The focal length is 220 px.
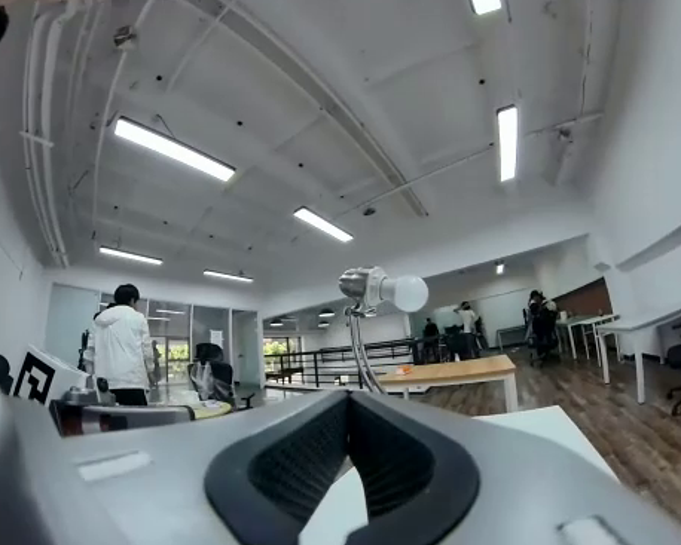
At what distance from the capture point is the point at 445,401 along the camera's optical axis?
9.446 ft

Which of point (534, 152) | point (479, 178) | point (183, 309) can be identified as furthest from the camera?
point (183, 309)

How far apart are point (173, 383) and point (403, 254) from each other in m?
5.876

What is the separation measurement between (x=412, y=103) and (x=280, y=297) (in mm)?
5579

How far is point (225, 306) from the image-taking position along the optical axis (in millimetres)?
5613

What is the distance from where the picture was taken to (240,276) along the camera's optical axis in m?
5.154

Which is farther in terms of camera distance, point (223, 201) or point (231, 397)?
point (223, 201)

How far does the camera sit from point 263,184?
3420 millimetres

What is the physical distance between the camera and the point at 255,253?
18.995 feet

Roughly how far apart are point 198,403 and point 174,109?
2983mm

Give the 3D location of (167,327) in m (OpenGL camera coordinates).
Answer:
(-4.033, -1.237, -4.388)

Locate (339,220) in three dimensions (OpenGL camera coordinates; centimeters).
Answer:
(-1.8, 106.2, -448.1)

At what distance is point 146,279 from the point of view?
13.907ft

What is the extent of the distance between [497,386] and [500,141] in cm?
352.6

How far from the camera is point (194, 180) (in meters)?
3.082

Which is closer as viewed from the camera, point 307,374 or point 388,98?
point 388,98

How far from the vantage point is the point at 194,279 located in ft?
16.824

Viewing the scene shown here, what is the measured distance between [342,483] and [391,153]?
10.720 ft

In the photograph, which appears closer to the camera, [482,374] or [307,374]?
[482,374]

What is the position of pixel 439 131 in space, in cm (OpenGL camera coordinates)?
(122.9, 180.5, -241.7)

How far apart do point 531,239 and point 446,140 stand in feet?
7.141

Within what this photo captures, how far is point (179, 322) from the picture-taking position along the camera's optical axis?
181.99 inches

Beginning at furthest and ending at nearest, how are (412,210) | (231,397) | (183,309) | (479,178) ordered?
1. (183,309)
2. (412,210)
3. (479,178)
4. (231,397)
